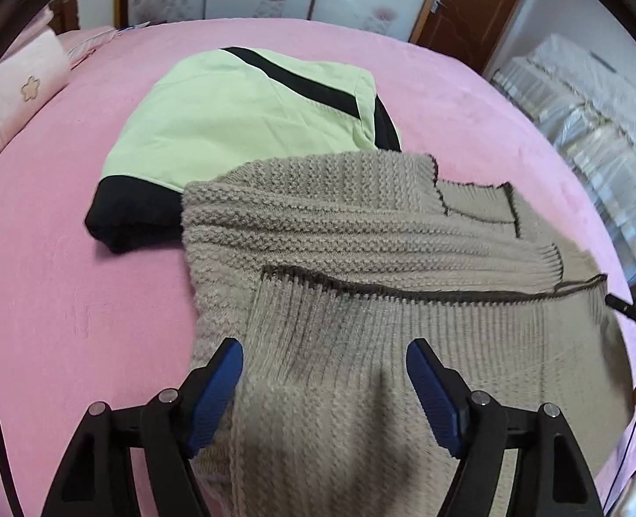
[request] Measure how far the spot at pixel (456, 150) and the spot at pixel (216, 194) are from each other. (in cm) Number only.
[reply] 35.3
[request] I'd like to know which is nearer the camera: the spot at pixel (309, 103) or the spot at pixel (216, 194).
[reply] spot at pixel (216, 194)
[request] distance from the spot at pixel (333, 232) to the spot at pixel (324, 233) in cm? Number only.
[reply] 0.6
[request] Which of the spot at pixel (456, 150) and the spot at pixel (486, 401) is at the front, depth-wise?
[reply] spot at pixel (486, 401)
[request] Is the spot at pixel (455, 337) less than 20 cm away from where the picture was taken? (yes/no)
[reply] yes
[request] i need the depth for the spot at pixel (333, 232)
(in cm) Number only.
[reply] 17.0
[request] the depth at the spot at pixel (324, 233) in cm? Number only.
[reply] 16.9
